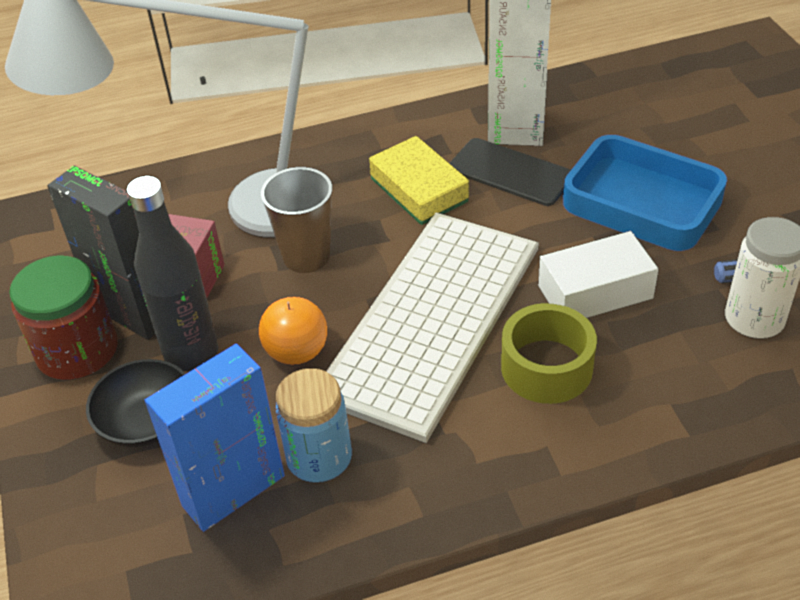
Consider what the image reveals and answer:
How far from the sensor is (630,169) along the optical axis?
133.7 cm

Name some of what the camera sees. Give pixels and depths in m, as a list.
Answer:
- box (104, 242): 1.092 m
- jar (765, 278): 1.075 m

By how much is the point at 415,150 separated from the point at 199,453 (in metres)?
0.540

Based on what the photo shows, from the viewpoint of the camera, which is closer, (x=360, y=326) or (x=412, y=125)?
(x=360, y=326)

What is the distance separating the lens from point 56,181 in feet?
3.576

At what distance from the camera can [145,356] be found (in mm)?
1167

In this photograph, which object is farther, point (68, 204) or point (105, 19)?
point (105, 19)

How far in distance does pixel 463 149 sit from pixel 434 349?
34.1cm

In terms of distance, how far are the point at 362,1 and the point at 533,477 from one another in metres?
2.381

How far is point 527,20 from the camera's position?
1.253 meters

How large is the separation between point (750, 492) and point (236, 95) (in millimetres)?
1665

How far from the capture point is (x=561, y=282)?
1.148 m

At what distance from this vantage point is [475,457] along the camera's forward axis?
105.6 cm

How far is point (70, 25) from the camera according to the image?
3.627ft

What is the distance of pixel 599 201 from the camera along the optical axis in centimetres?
125.5

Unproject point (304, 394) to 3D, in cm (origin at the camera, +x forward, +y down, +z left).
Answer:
(98.8, 8.6, 8.7)

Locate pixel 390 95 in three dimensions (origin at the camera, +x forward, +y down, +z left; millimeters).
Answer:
(2838, -536, 25)

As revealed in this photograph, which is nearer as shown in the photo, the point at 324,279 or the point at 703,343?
the point at 703,343
